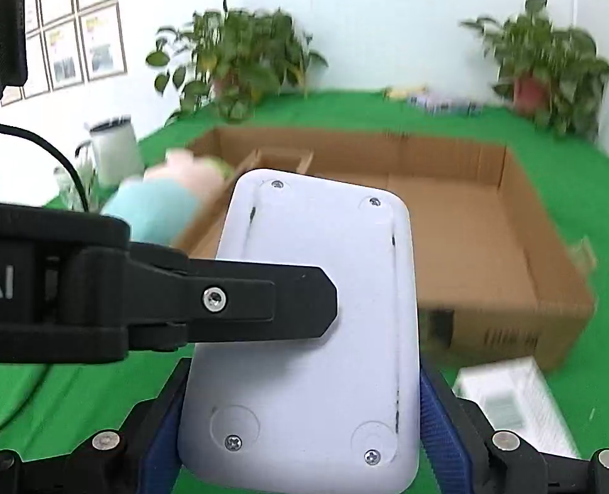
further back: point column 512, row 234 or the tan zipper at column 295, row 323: Not in the image.
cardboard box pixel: column 512, row 279
